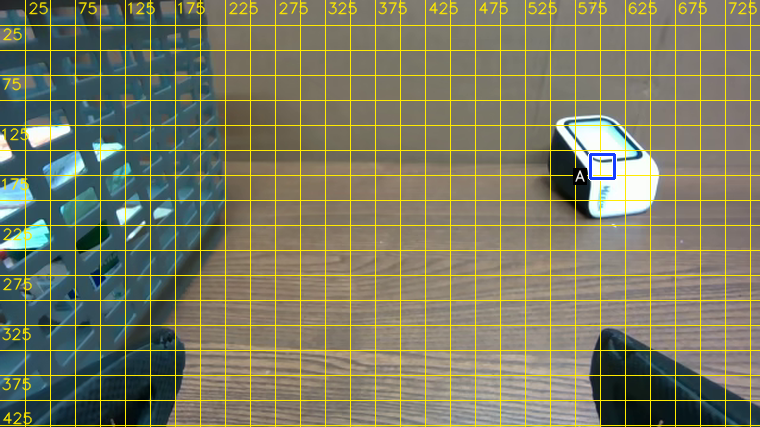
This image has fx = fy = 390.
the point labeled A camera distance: 44.1 centimetres.
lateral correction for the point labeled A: Right.
